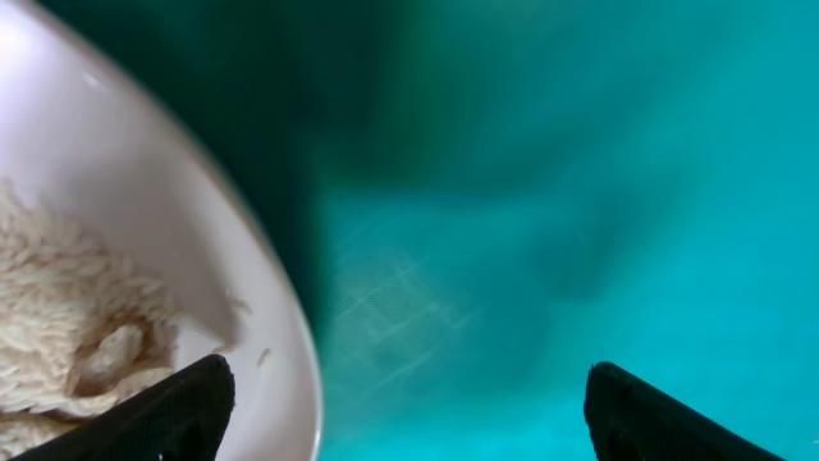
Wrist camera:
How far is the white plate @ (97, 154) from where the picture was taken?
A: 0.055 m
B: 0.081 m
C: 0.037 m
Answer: B
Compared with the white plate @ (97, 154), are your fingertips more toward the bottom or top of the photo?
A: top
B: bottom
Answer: B
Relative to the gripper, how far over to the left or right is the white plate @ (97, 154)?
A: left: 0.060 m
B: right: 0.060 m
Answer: A
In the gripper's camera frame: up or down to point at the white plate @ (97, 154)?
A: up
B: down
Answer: A
